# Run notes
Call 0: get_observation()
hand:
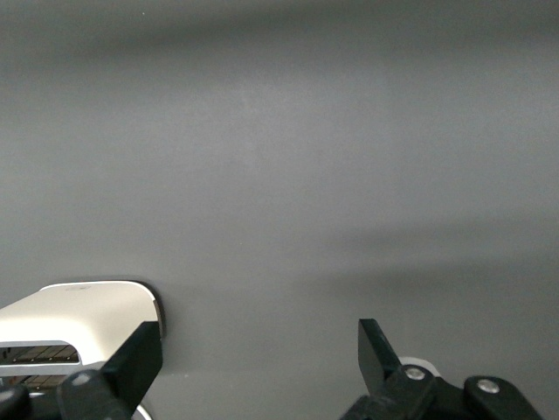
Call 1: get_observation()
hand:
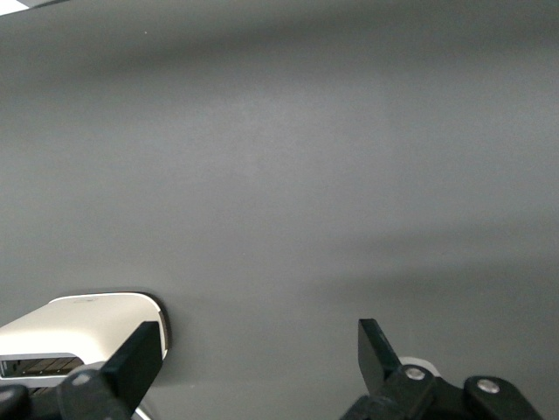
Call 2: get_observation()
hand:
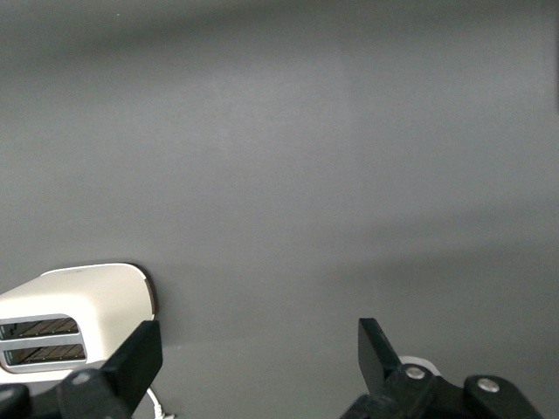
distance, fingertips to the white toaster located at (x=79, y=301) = 42.5 cm
